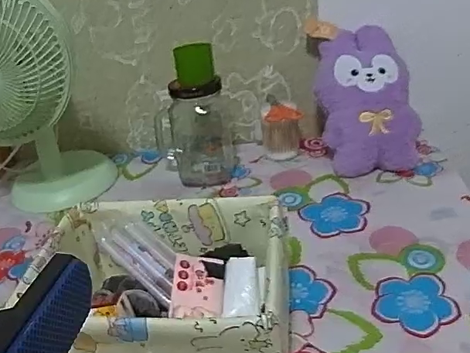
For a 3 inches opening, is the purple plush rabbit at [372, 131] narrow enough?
No.
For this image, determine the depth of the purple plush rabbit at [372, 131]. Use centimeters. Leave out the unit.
62
